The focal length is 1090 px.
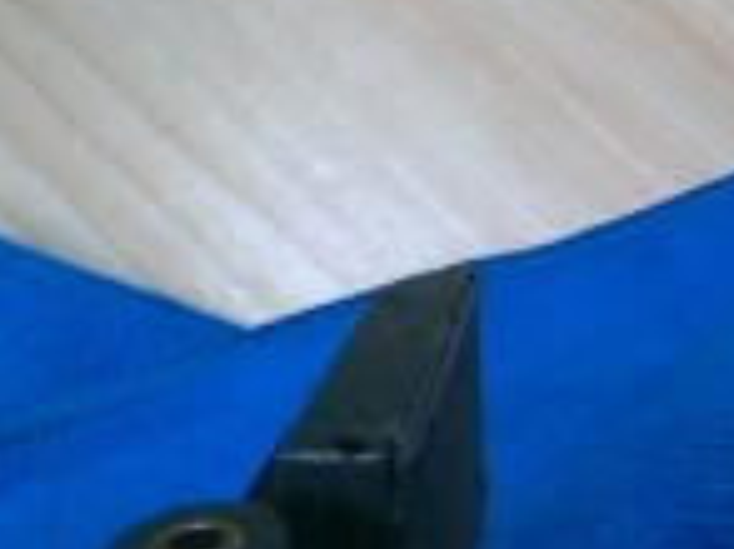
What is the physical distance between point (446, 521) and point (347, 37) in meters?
0.144

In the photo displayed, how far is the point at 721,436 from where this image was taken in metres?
0.150

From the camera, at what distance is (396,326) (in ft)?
0.311

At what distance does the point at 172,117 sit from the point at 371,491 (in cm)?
15.0

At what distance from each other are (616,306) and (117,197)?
9.2 cm

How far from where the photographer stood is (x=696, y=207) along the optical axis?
0.180 meters

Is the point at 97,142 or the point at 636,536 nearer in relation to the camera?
the point at 636,536

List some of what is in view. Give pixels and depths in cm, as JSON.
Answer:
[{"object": "cloth", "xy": [656, 536], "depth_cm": 14.4}]

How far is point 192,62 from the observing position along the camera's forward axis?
0.220 meters

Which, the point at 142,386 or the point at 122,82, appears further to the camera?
the point at 122,82

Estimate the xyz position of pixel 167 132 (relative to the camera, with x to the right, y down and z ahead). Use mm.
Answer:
(-35, -26, 213)

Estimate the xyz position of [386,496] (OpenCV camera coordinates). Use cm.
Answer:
(0.2, 1.5, 7.4)

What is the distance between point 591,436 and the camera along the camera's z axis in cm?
15.8

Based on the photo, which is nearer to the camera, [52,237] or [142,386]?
[142,386]

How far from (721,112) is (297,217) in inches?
3.09

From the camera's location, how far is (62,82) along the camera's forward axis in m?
0.224

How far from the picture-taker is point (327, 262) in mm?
192

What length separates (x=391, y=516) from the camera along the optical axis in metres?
0.074
